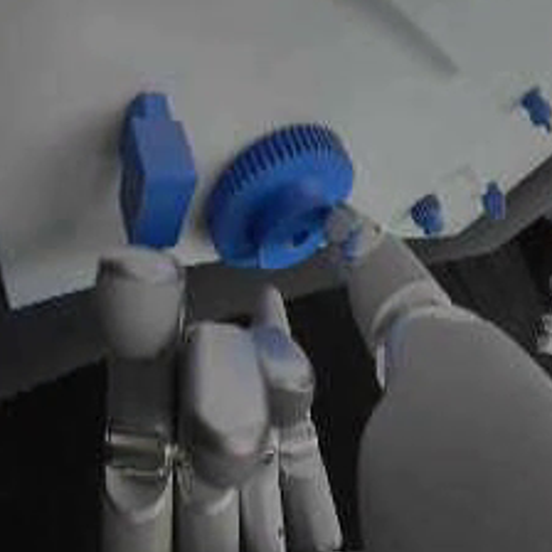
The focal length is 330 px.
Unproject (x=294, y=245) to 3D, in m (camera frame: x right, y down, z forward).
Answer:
(0.007, -0.010, 0.132)

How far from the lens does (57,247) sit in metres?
0.09

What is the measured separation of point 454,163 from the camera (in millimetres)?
188

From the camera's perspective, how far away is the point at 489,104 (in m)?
0.14

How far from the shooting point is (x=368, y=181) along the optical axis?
0.16 meters

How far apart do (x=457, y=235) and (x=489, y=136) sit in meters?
0.20

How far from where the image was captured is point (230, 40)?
74 millimetres

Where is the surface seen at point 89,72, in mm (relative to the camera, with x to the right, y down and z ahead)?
(-40, -35, 63)

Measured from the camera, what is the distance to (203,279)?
0.573 ft

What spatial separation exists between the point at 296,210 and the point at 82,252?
7.1 cm

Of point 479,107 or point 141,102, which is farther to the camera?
point 479,107

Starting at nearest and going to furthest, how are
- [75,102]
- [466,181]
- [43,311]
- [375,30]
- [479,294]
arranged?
[75,102] < [375,30] < [43,311] < [466,181] < [479,294]

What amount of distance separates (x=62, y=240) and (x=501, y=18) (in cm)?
15.6

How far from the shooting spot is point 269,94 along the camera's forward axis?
0.307 feet

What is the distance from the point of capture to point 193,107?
0.09 meters

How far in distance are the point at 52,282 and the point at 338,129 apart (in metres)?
0.11

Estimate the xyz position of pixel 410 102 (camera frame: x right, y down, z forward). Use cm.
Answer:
(5.1, -5.8, 12.2)

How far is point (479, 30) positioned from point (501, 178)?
20.8cm

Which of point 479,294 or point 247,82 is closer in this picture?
point 247,82

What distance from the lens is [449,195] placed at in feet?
0.76

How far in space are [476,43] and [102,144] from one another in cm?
12.4

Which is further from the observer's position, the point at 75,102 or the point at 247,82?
the point at 247,82

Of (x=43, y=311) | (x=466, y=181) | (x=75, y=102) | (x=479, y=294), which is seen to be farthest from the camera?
(x=479, y=294)
